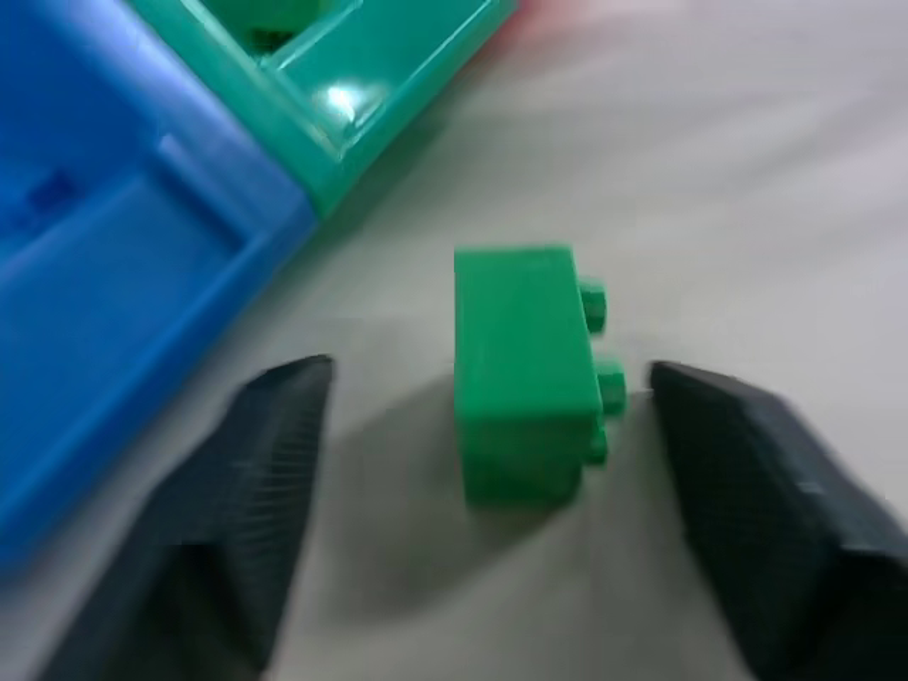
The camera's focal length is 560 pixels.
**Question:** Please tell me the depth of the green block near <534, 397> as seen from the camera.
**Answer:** 3.2 inches.

